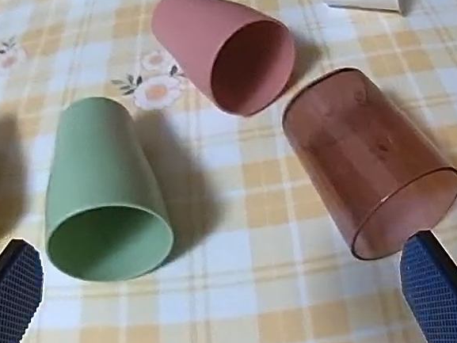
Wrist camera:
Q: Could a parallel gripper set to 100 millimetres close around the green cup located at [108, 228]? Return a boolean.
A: True
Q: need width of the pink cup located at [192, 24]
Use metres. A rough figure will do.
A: Roughly 0.06 metres.
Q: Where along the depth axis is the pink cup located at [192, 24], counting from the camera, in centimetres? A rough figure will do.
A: Roughly 34 centimetres.
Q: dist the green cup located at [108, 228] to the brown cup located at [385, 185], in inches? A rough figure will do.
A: Roughly 7 inches.
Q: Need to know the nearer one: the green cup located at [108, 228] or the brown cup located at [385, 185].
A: The brown cup.
